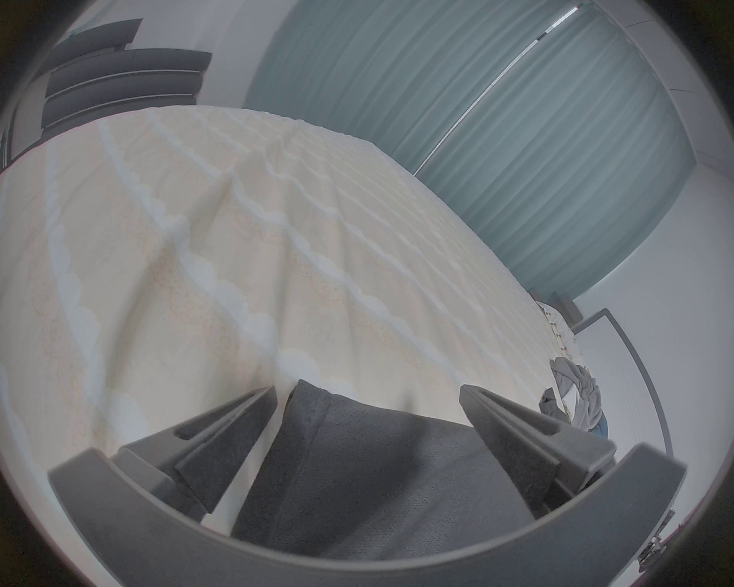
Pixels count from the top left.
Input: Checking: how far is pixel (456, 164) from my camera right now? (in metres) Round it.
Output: approximately 1.06 metres
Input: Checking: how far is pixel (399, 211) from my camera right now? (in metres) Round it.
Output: approximately 0.35 metres
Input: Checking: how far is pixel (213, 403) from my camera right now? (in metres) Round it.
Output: approximately 0.07 metres
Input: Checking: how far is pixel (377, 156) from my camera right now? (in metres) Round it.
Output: approximately 0.71 metres
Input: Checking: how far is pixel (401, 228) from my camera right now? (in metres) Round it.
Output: approximately 0.30 metres
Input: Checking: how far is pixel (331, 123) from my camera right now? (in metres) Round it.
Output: approximately 1.12 metres
